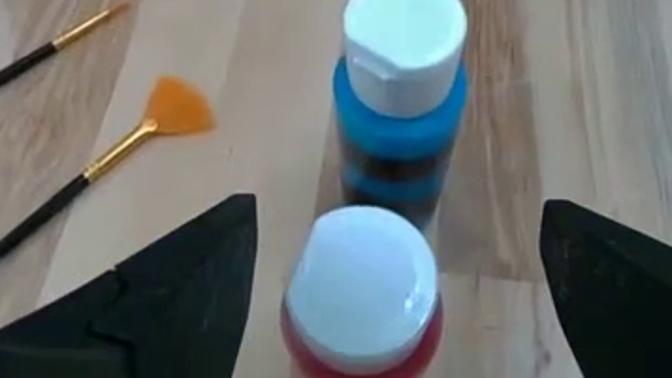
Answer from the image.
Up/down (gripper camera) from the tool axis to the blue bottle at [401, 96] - Up.
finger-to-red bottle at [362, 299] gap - 1.6 cm.
